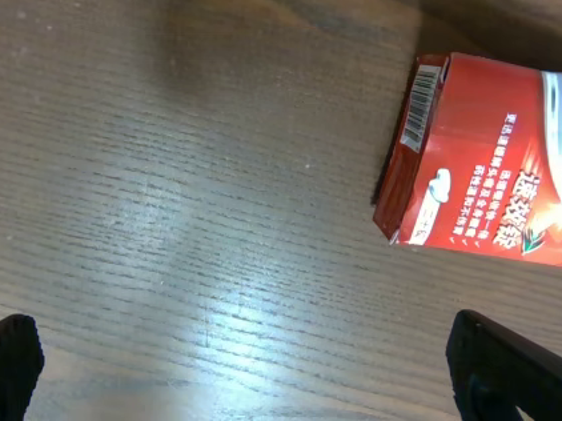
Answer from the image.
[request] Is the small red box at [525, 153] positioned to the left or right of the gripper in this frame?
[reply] Looks like right.
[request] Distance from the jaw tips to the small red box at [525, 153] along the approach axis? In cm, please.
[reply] Around 6.8 cm to go.
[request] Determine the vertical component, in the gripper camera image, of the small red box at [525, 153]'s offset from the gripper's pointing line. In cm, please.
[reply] Just 1.5 cm up.
